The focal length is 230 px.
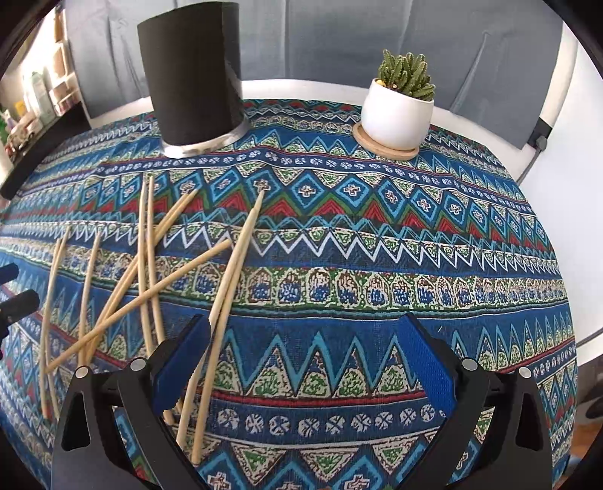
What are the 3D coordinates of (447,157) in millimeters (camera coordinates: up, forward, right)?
(127, 250, 198)

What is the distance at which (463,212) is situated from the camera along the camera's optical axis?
7.39 inches

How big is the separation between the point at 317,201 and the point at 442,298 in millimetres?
121

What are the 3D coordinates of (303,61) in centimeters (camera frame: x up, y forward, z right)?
(34.2, 31.5, 0.4)

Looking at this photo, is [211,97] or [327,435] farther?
[211,97]

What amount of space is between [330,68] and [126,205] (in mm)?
392

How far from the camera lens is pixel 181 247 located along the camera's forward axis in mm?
151

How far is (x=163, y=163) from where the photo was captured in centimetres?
20.9

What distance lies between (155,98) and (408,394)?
32.8cm

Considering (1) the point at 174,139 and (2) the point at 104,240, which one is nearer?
(2) the point at 104,240

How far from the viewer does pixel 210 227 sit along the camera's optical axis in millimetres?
160

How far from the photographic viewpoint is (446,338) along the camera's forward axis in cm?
12.4

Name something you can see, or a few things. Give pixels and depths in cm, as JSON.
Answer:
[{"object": "white pot", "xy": [399, 109], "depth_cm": 18.0}]

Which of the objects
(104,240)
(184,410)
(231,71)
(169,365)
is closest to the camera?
(169,365)

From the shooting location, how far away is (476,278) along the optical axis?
0.148 metres

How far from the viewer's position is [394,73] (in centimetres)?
16.9

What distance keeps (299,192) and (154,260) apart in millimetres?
125

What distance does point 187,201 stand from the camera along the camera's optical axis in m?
0.174
